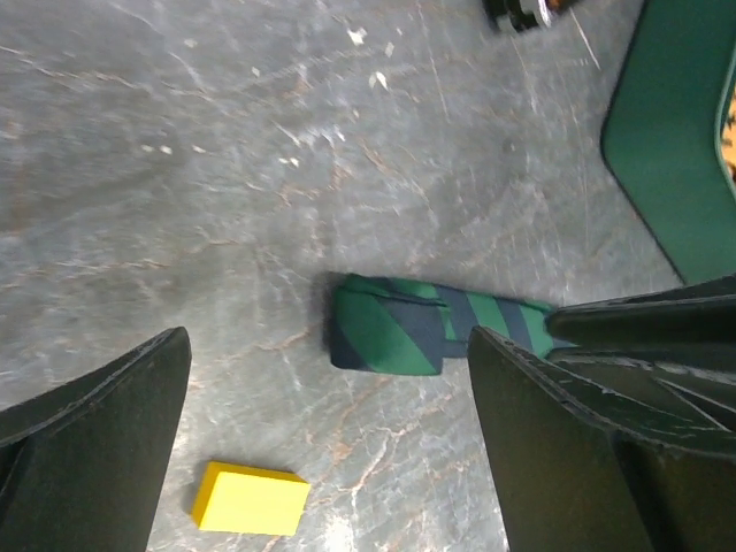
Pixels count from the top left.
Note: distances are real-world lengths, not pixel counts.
From pixel (112, 355) to pixel (248, 321) it is 0.06 meters.
The depth of pixel (248, 321) is 0.22 meters.
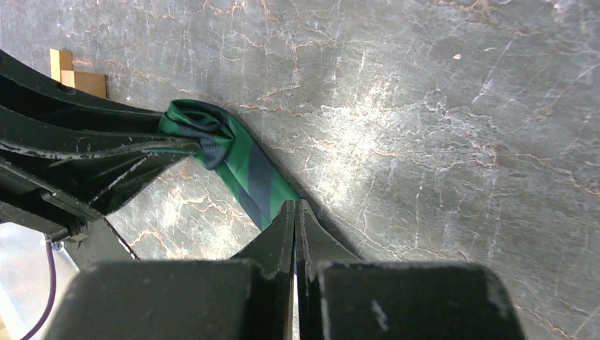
From pixel (15, 292) to pixel (307, 45) it is 0.82 meters.
The depth of pixel (583, 59) is 0.12 meters.
